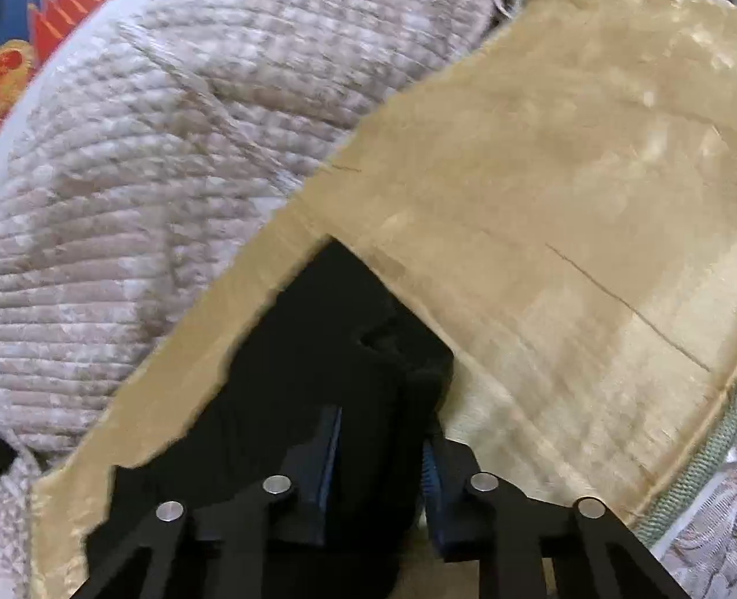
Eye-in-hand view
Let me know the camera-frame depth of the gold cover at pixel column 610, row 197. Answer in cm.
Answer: 13.4
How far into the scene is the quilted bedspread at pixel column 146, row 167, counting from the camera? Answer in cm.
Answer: 39.4
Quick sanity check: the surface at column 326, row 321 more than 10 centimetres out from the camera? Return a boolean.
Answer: True
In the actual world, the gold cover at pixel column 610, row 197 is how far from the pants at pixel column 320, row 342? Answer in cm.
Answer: 15.7
